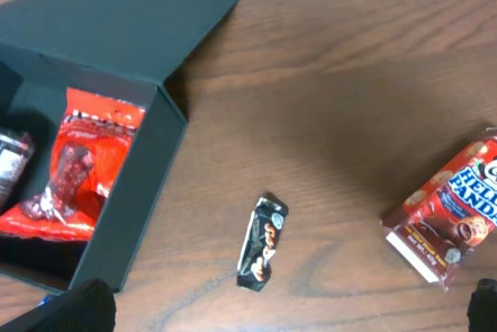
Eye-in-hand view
Query: To place the dark wrapper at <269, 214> at the black box at <97, 35>, which direction across the image would it travel, left or right?
Result: left
Query: Moving the dark wrapper toward the black box at <97, 35>: up or down, as seen in the picture?
Result: up
